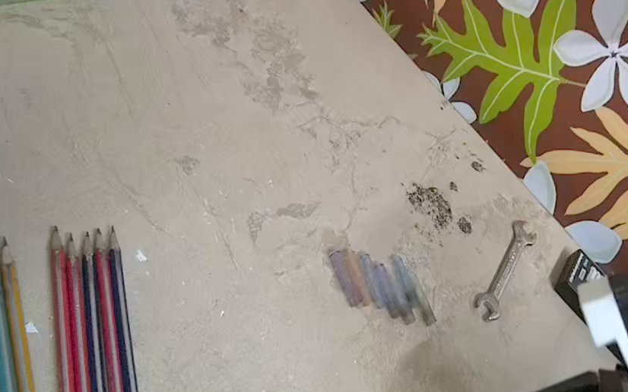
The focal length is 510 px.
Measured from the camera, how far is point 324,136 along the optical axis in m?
0.532

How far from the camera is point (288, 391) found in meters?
0.386

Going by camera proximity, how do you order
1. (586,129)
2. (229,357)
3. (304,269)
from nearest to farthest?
1. (229,357)
2. (304,269)
3. (586,129)

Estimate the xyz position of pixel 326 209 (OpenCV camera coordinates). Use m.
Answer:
(0.016, 0.011, 0.483)

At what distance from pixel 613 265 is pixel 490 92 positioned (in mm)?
288

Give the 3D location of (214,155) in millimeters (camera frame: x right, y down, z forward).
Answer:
(-77, -33, 474)

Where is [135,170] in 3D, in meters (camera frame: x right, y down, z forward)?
(-0.127, -0.019, 0.440)

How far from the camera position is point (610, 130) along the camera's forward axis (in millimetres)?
571

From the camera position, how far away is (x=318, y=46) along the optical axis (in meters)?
0.604

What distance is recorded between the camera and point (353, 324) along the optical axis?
430mm

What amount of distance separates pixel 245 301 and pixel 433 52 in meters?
0.465

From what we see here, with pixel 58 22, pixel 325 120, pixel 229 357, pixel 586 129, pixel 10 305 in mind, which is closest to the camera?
pixel 10 305

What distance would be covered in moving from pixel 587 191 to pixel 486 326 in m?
0.280

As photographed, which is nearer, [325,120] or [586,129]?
[325,120]

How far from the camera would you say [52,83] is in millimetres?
458

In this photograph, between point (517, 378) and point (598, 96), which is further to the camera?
point (598, 96)

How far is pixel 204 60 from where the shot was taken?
527mm

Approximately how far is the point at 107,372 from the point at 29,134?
0.575 feet

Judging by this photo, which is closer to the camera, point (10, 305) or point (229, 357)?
point (10, 305)

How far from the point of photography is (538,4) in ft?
1.903

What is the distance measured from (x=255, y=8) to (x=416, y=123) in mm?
213

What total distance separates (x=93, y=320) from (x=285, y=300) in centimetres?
12.4

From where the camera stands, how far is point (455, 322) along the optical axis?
1.528 feet
